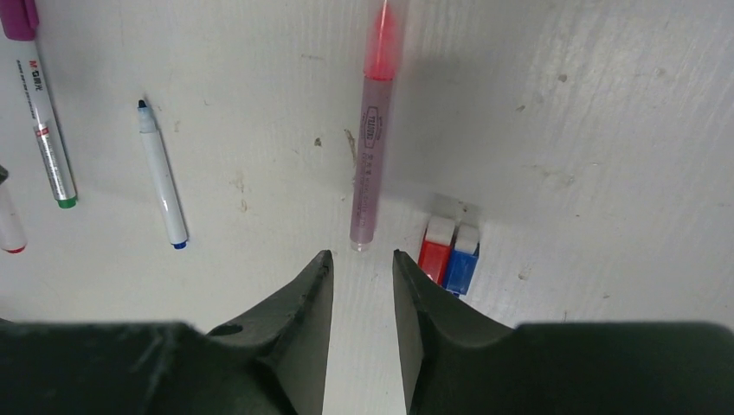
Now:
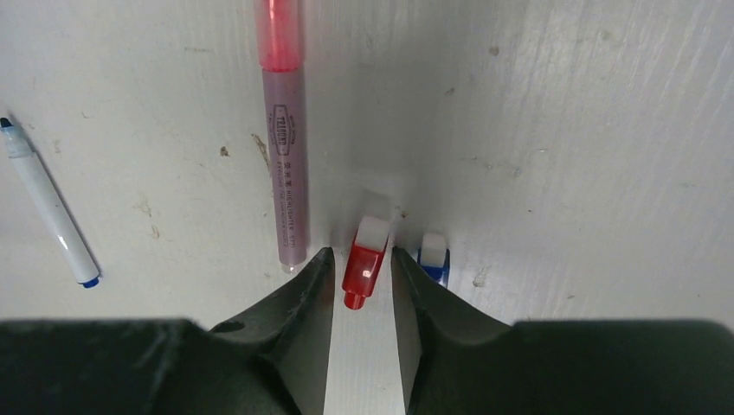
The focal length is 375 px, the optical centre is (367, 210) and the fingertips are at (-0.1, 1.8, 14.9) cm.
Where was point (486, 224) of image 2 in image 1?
[536, 224]
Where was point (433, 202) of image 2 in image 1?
[492, 200]
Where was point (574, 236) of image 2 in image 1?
[615, 241]
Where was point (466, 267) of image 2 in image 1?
[513, 261]
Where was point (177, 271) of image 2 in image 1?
[256, 242]
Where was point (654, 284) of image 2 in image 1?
[685, 292]
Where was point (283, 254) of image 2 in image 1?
[354, 233]
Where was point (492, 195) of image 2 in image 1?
[545, 199]
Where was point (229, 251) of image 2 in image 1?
[305, 227]
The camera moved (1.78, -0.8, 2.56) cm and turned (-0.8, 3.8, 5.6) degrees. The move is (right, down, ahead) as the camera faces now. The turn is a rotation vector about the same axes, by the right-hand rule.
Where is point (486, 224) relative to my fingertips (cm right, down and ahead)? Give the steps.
In image 1: (536, 224)
Lens distortion: small, but there's too little parallax to triangulate reliably
Estimated depth ≈ 13.7 cm
Right of the camera = (x − centre x) × depth / focal length = (486 − 367) × 13.7 / 375 = 4.3 cm
Down from the camera = (y − centre y) × depth / focal length = (224 − 210) × 13.7 / 375 = 0.5 cm
From the fingertips = (right, down, depth) − fingertips = (4.3, 0.5, 13.7) − (-0.1, 1.8, 14.9) = (4.4, -1.3, -1.2) cm
Between the fingers? maybe
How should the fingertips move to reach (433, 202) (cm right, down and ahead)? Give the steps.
In image 1: (492, 200)
Lens distortion: small
Corrected for the turn = (492, 200) rotated by (0.8, -3.8, -5.6) degrees = (463, 184)
Parallax in x = 463 − 433 = 30 px
Pixels from centre = 463 − 367 = 96 px
Depth = (focal length × move right − pixels from centre × move ahead) / parallax = (375 × 1.78 − 96 × 2.56) / 30 = (667.5 − 245.76) / 30 = 421.74 / 30 = 14.1 cm
Right of the camera = (x − centre x) × depth / focal length = (433 − 367) × 14.1 / 375 = 2.5 cm
Down from the camera = (y − centre y) × depth / focal length = (202 − 210) × 14.1 / 375 = -0.3 cm
From the fingertips = (right, down, depth) − fingertips = (2.5, -0.3, 14.1) − (-0.1, 1.8, 14.9) = (2.6, -2.1, -0.8) cm
Between the fingers? no
